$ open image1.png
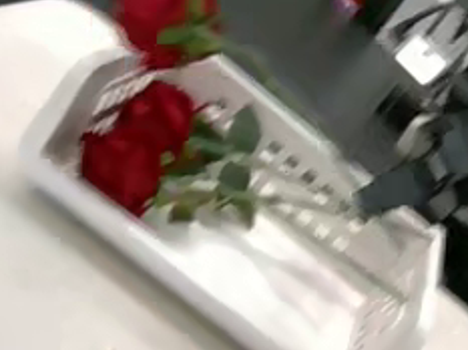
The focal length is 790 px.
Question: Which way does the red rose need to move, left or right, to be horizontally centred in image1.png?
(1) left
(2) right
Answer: 2

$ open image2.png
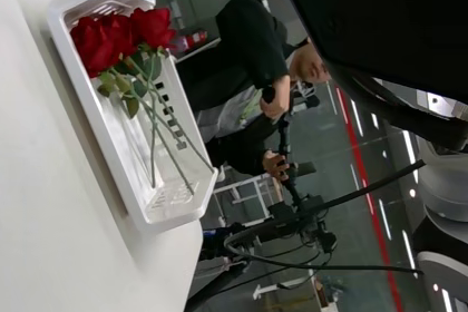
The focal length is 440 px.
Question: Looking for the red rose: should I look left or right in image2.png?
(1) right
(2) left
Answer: 2

